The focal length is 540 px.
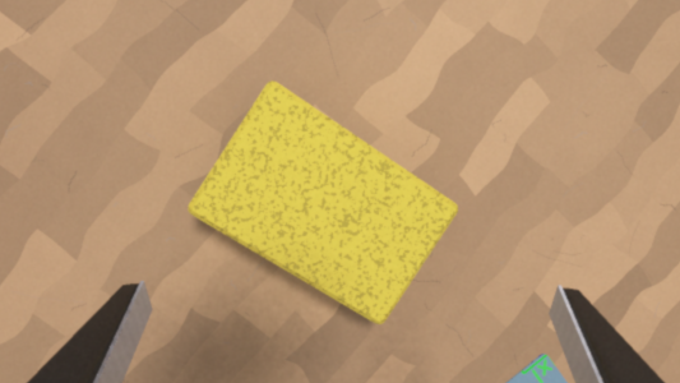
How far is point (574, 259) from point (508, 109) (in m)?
0.086

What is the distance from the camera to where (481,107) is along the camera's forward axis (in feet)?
0.838

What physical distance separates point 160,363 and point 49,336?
4.9 cm

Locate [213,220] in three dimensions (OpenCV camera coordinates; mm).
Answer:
(-49, 11, 212)

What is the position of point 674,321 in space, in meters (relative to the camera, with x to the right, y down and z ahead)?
(0.182, 0.071, 0.285)

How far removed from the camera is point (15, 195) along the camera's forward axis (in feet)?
0.768

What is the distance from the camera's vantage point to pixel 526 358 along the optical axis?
0.276 m

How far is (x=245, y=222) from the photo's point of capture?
21.3 centimetres

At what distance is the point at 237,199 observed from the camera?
0.212 m

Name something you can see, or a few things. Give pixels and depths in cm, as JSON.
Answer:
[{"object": "sponge", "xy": [323, 204], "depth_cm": 21.7}]

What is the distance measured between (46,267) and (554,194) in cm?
24.1

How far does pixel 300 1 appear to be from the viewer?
9.39 inches

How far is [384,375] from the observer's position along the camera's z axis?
10.52 inches

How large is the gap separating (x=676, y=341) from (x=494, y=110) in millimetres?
167

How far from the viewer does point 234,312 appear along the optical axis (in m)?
0.253

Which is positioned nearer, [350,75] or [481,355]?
[350,75]
